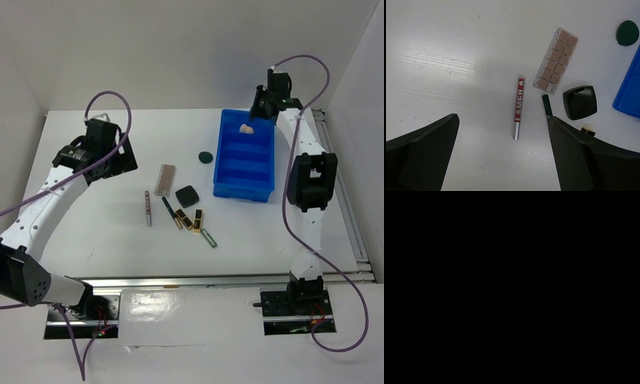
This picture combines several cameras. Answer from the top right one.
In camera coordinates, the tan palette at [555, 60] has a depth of 34.6 cm.
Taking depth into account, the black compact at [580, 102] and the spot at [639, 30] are 21.3 cm apart.
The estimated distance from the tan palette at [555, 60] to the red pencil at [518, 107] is 12.2 cm.
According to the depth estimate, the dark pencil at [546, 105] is 35.9 cm from the camera.
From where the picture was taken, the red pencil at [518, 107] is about 34.6 cm away.
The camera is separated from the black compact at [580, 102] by 36.1 cm.
